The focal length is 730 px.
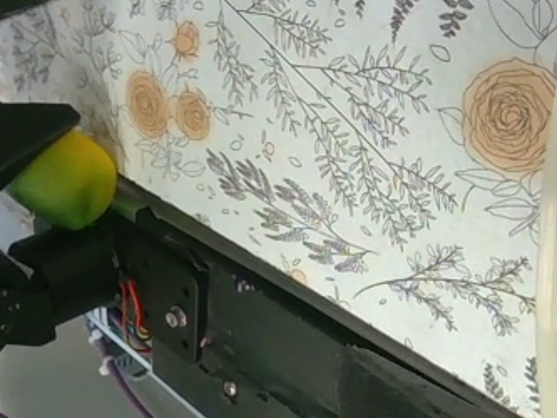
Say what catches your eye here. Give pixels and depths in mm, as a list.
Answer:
- black rail (255, 355): 414 mm

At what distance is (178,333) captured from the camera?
453 millimetres

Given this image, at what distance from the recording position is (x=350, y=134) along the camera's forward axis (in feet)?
1.059

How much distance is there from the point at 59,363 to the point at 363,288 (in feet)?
1.288

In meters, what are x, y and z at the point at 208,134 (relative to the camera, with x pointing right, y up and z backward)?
(-0.038, 0.039, -0.387)

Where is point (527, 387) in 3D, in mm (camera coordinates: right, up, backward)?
(95, -70, -299)

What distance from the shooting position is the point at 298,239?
1.192ft

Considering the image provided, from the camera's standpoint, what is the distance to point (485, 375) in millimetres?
311

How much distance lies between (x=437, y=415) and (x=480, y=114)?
18.9 cm

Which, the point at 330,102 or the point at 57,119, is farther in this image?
the point at 57,119

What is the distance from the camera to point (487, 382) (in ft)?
1.019

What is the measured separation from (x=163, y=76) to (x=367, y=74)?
0.135 meters

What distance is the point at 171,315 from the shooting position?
448 mm

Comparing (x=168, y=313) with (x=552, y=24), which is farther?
(x=168, y=313)

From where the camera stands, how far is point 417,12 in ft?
0.936

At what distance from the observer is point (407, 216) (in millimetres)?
315

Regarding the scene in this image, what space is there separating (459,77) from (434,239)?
0.066 metres

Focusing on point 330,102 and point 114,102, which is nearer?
point 330,102
